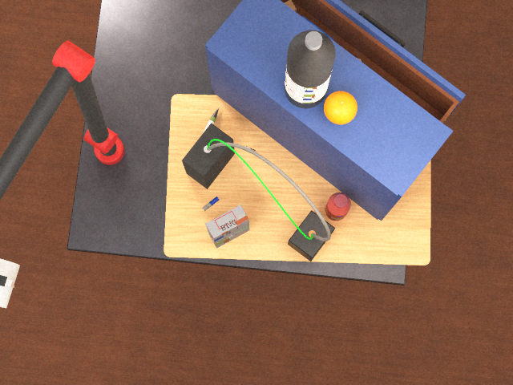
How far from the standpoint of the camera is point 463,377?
3134mm

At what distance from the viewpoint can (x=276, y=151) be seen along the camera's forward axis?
2405 millimetres

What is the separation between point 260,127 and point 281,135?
0.10 metres

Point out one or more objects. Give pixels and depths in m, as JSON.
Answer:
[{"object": "box", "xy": [228, 226], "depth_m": 2.194}]

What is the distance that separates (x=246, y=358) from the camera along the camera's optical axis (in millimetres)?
3144

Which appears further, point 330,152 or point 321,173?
point 321,173

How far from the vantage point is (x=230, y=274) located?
3189mm

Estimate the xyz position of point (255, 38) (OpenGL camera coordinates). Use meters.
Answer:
(-0.002, 0.319, -2.097)

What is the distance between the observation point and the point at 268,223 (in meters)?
2.38

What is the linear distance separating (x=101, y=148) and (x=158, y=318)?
1.04 metres

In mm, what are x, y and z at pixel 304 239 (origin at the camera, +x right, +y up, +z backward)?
(108, -107, -2296)

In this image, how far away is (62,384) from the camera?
313.1cm

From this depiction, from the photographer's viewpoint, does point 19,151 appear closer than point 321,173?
Yes

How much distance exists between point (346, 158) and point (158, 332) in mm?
1299

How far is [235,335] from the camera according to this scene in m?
3.16

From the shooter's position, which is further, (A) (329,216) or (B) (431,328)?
(B) (431,328)

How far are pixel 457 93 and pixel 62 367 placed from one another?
64.55 inches

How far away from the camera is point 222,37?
209.8cm
